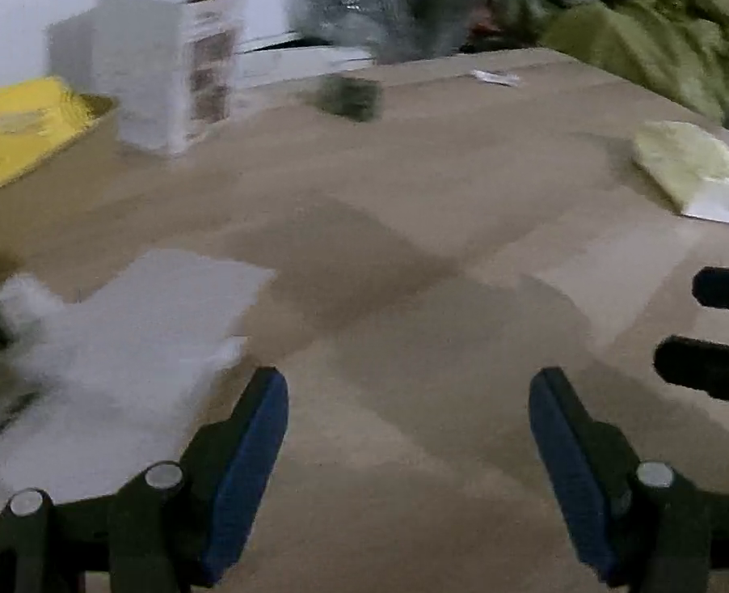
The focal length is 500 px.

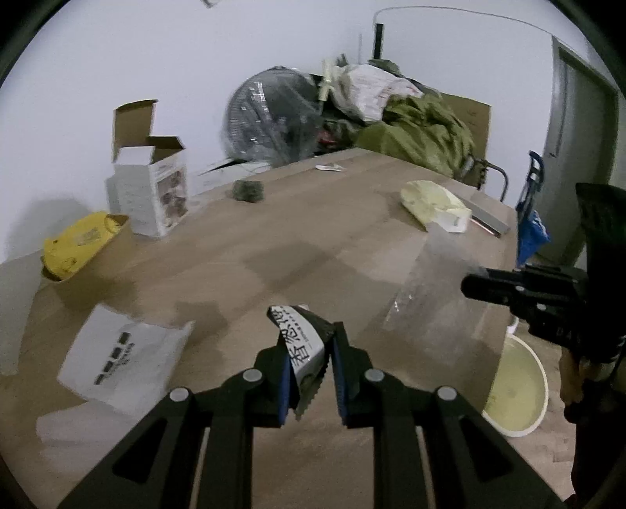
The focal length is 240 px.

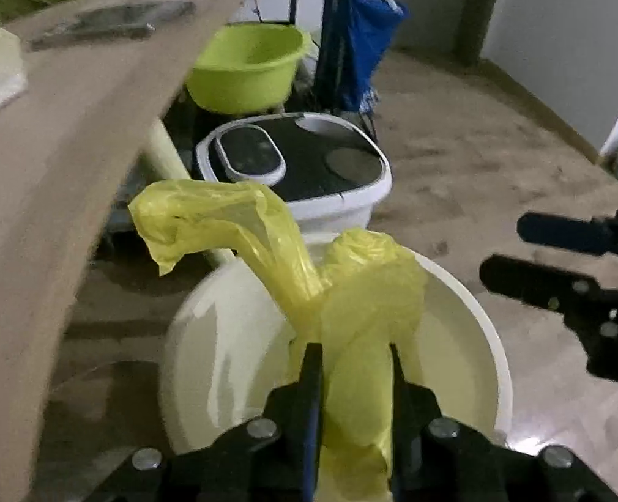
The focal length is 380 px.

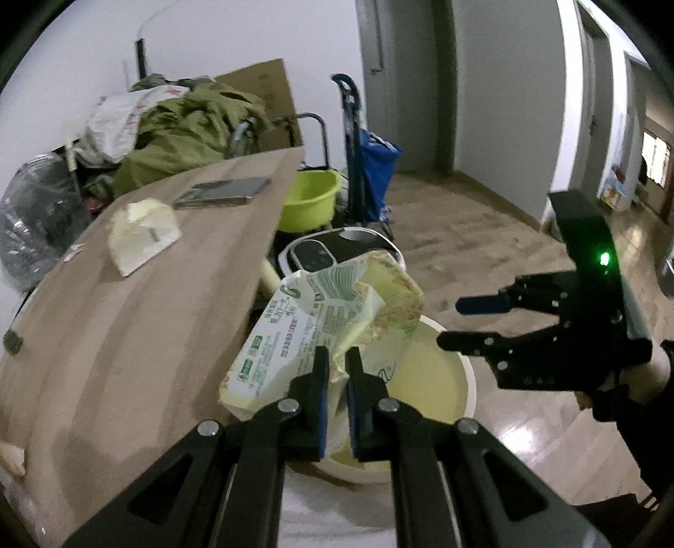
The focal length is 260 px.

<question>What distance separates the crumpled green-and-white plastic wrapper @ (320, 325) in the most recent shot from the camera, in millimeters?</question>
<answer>It's about 150 millimetres away.</answer>
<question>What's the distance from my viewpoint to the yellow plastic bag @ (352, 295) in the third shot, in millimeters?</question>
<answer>Depth: 128 millimetres.</answer>
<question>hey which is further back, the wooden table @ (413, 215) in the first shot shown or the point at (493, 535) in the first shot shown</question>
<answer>The wooden table @ (413, 215) in the first shot shown is more distant.</answer>
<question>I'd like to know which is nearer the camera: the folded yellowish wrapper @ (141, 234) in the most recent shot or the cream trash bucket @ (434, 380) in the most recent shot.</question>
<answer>Closer: the folded yellowish wrapper</answer>
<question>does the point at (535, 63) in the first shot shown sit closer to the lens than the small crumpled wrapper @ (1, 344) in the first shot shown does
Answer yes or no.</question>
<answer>no</answer>
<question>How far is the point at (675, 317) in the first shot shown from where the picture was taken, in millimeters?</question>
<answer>Estimated at 277 millimetres.</answer>
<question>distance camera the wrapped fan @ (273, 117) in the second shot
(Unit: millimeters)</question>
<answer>Approximately 679 millimetres.</answer>
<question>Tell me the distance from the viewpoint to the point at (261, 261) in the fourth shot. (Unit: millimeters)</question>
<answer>It's 241 millimetres away.</answer>
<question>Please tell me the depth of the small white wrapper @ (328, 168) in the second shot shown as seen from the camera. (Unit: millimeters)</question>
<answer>Approximately 594 millimetres.</answer>
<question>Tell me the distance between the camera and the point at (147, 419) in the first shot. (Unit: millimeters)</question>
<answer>Maybe 170 millimetres.</answer>
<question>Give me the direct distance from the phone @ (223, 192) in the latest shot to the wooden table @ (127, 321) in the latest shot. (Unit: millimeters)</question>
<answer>Straight line: 234 millimetres.</answer>
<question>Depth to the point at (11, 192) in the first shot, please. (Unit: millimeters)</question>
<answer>Roughly 228 millimetres from the viewpoint.</answer>
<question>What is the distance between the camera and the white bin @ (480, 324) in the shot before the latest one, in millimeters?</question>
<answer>The white bin @ (480, 324) in the shot before the latest one sits about 244 millimetres away.</answer>
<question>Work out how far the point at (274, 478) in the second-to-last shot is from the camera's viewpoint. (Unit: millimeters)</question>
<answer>I'd estimate 66 millimetres.</answer>
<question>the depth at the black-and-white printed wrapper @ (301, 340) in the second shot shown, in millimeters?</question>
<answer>Close to 100 millimetres.</answer>
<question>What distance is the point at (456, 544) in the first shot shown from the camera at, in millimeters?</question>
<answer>It's about 171 millimetres away.</answer>
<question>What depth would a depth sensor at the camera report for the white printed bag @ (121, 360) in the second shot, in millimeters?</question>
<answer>I'd say 166 millimetres.</answer>
